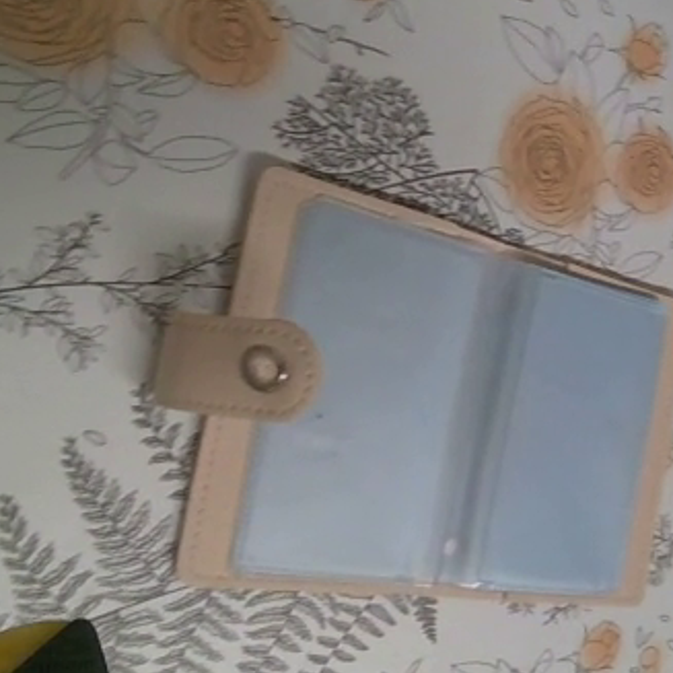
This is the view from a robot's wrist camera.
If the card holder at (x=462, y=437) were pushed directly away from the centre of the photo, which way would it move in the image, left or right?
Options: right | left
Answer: right
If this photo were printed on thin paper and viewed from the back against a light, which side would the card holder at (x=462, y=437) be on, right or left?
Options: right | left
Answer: left
